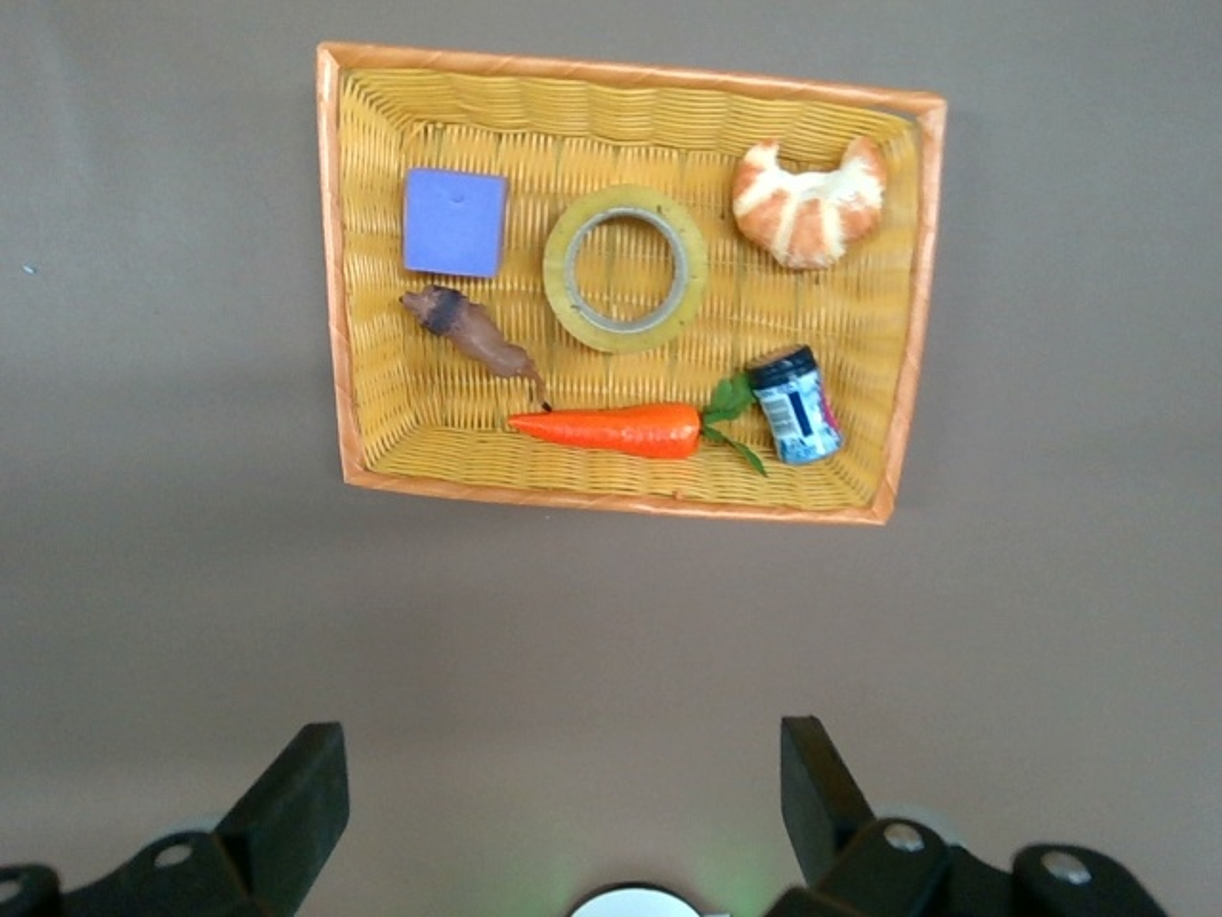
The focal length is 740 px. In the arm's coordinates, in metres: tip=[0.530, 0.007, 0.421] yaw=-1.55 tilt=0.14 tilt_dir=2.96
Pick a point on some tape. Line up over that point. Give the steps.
Tape: pixel (613, 335)
Spot straight below the gripper: (610, 401)
Offset right in the picture ≈ 0.004 m
Offset up in the picture ≈ 0.055 m
Picture right, in the arm's axes = (cos(yaw), sin(yaw)) = (cos(-1.55), sin(-1.55)) = (0.021, -1.000)
Picture up, in the arm's axes = (-sin(yaw), cos(yaw)) = (1.000, 0.021)
Move = offset right × picture right + offset up × picture up = 0.004 × (0.021, -1.000) + 0.055 × (1.000, 0.021) = (0.055, -0.003) m
Goal = tip + move = (0.530, 0.007) + (0.055, -0.003) = (0.585, 0.004) m
Distance to move = √(0.055² + (-0.003)²) = 0.055 m
Lined up before moving (within 0.02 m)? 0.055 ≥ 0.02, so no
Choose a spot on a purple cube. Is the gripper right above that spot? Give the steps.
Purple cube: pixel (451, 209)
Spot straight below the gripper: (610, 401)
Offset right in the picture ≈ -0.097 m
Offset up in the picture ≈ 0.138 m
Picture right, in the arm's axes = (cos(yaw), sin(yaw)) = (cos(-1.55), sin(-1.55)) = (0.021, -1.000)
Picture up, in the arm's axes = (-sin(yaw), cos(yaw)) = (1.000, 0.021)
Move = offset right × picture right + offset up × picture up = -0.097 × (0.021, -1.000) + 0.138 × (1.000, 0.021) = (0.136, 0.100) m
Goal = tip + move = (0.530, 0.007) + (0.136, 0.100) = (0.666, 0.107) m
Distance to move = √(0.136² + 0.100²) = 0.169 m
Lined up (within 0.02 m)? 0.169 ≥ 0.02, so no
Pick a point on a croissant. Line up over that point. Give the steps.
Croissant: pixel (804, 218)
Spot straight below the gripper: (610, 401)
Offset right in the picture ≈ 0.132 m
Offset up in the picture ≈ 0.130 m
Picture right, in the arm's axes = (cos(yaw), sin(yaw)) = (cos(-1.55), sin(-1.55)) = (0.021, -1.000)
Picture up, in the arm's axes = (-sin(yaw), cos(yaw)) = (1.000, 0.021)
Move = offset right × picture right + offset up × picture up = 0.132 × (0.021, -1.000) + 0.130 × (1.000, 0.021) = (0.133, -0.129) m
Goal = tip + move = (0.530, 0.007) + (0.133, -0.129) = (0.663, -0.122) m
Distance to move = √(0.133² + (-0.129)²) = 0.185 m
Lined up before moving (within 0.02 m)? 0.185 ≥ 0.02, so no
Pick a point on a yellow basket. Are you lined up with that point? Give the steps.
Yellow basket: pixel (569, 128)
Spot straight below the gripper: (610, 401)
Offset right in the picture ≈ -0.024 m
Offset up in the picture ≈ 0.194 m
Picture right, in the arm's axes = (cos(yaw), sin(yaw)) = (cos(-1.55), sin(-1.55)) = (0.021, -1.000)
Picture up, in the arm's axes = (-sin(yaw), cos(yaw)) = (1.000, 0.021)
Move = offset right × picture right + offset up × picture up = -0.024 × (0.021, -1.000) + 0.194 × (1.000, 0.021) = (0.193, 0.028) m
Goal = tip + move = (0.530, 0.007) + (0.193, 0.028) = (0.723, 0.035) m
Distance to move = √(0.193² + 0.028²) = 0.195 m
Lined up (within 0.02 m)? 0.195 ≥ 0.02, so no
